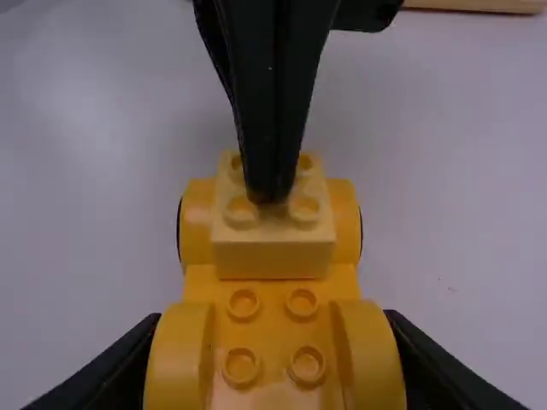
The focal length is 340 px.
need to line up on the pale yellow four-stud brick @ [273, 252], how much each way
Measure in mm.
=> Left 1 mm, up 23 mm.
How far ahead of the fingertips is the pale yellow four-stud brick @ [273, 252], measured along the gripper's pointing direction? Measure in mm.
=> ~5 mm.
